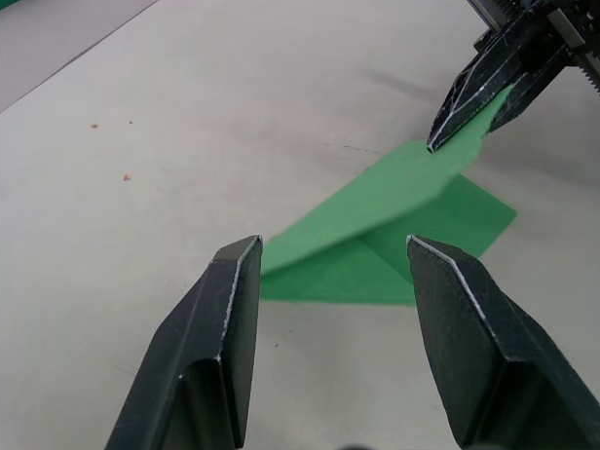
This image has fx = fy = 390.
The spot at x=340, y=186 appears at a camera distance of 9 inches.
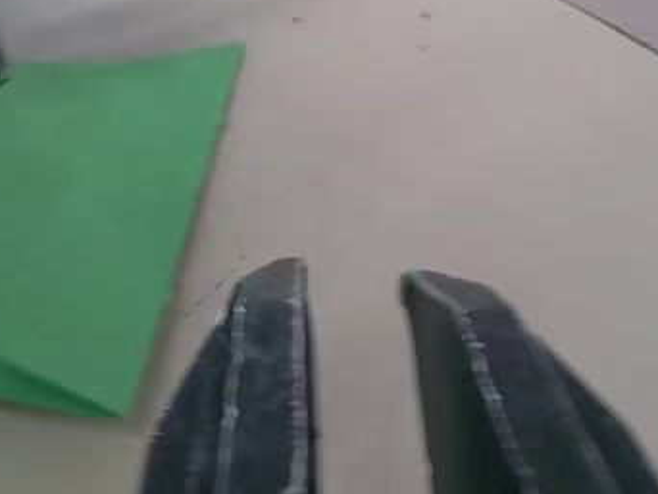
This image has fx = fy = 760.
The spot at x=50, y=58 appears at a camera distance of 8 inches.
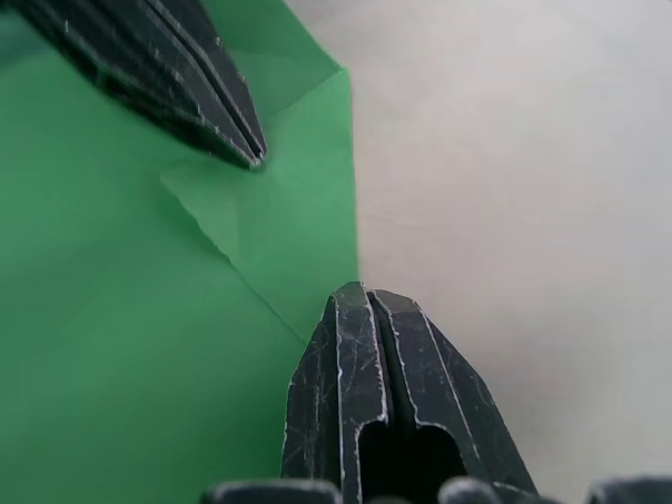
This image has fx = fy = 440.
The spot at x=458, y=355 appears at a camera distance of 3 inches.
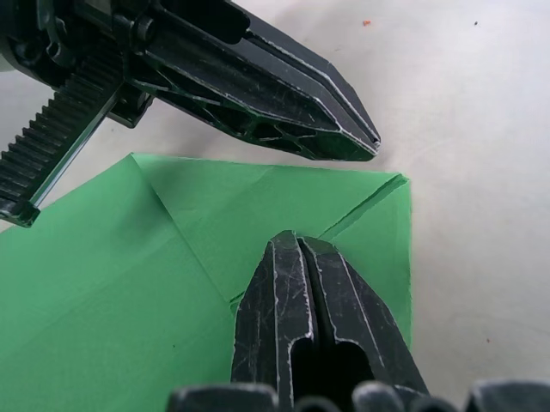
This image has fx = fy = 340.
The spot at x=302, y=27 appears at a camera distance of 6 inches.
